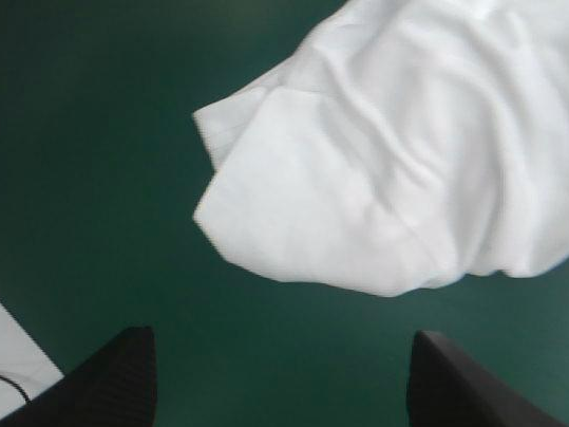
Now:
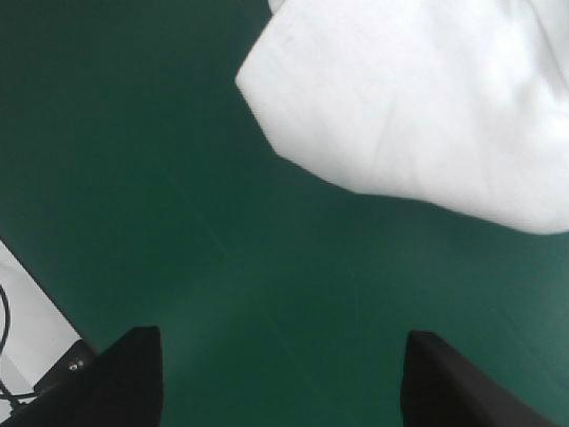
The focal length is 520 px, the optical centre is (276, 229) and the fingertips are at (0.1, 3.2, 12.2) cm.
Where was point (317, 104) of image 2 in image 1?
[245, 228]
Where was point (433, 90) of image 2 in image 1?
[315, 213]
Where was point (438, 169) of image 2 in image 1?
[324, 261]
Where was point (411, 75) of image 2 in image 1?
[300, 206]
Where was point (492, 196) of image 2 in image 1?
[356, 274]
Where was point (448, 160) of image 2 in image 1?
[328, 254]
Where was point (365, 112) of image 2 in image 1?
[276, 230]
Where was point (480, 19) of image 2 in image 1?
[337, 171]
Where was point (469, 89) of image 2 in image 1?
[335, 211]
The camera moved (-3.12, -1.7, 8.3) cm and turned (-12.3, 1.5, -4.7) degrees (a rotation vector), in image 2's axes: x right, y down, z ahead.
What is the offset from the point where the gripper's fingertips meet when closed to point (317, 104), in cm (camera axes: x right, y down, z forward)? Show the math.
In image 1: (245, 228)
Lens distortion: small
With the camera's turn undone = (245, 228) rotated by (12.3, -1.5, 4.7) degrees = (235, 111)
Shift in x = 235 - 317 = -82 px
Pixels from centre = 235 - 276 = -41 px
Depth = (focal length · move right - pixels from centre · move ahead) / shift = (520 · (-3.12) - (-41) · 8.3) / (-82) = (-1622.4 - (-340.3)) / (-82) = -1282.1 / (-82) = 15.6 cm
Right of the camera = (x - centre x) · depth / focal length = (317 - 276) · 15.6 / 520 = 1.2 cm
Down from the camera = (y - centre y) · depth / focal length = (104 - 229) · 15.6 / 520 = -3.8 cm
From the fingertips = (right, down, depth) - fingertips = (1.2, -3.8, 15.6) - (0.1, 3.2, 12.2) = (1.1, -7.0, 3.4) cm
Between the fingers? no
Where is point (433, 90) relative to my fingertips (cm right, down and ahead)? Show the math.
In image 1: (315, 213)
Lens distortion: small
With the camera's turn undone = (315, 213) rotated by (12.3, -1.5, 4.7) degrees = (308, 102)
Shift in x = 308 - 433 = -125 px
Pixels from centre = 308 - 276 = 32 px
Depth = (focal length · move right - pixels from centre · move ahead) / shift = (520 · (-3.12) - 32 · 8.3) / (-125) = (-1622.4 - 265.6) / (-125) = -1888 / (-125) = 15.1 cm
Right of the camera = (x - centre x) · depth / focal length = (433 - 276) · 15.1 / 520 = 4.6 cm
Down from the camera = (y - centre y) · depth / focal length = (90 - 229) · 15.1 / 520 = -4.0 cm
From the fingertips = (right, down, depth) - fingertips = (4.6, -4.0, 15.1) - (0.1, 3.2, 12.2) = (4.5, -7.2, 2.9) cm
Between the fingers? no
